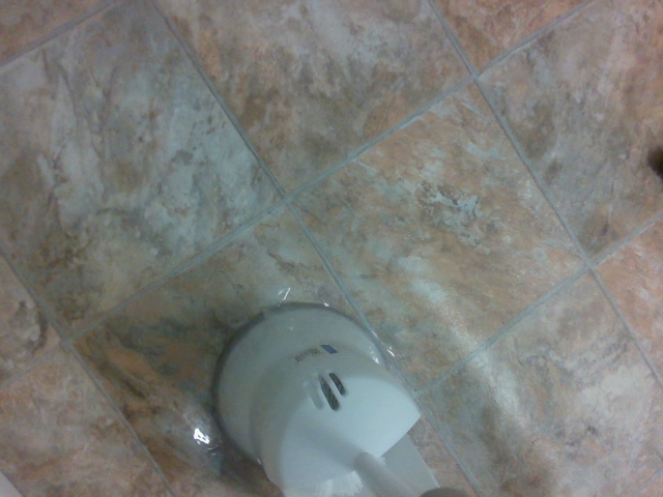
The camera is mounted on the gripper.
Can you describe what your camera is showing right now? I'm looking down at a floor with a mottled tan, brown and grey stone-like pattern, divided by grey lines. A whitish device with a rounded body, a few slots and a small dark blue mark sits near the bottom of the view. There are some shiny reflections on the floor around it.
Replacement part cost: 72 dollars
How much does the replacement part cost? 72 dollars
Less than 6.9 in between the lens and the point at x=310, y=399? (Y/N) N
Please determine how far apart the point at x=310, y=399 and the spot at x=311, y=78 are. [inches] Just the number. 11.0
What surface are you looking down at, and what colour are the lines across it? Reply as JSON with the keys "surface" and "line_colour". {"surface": "tiled floor", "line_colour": "grey"}
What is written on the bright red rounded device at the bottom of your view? The rounded device is whitish rather than red, and the small lettering on it is too blurry to read.
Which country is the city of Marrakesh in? Marrakesh is in Morocco.
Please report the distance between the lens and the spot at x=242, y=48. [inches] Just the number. 19.9
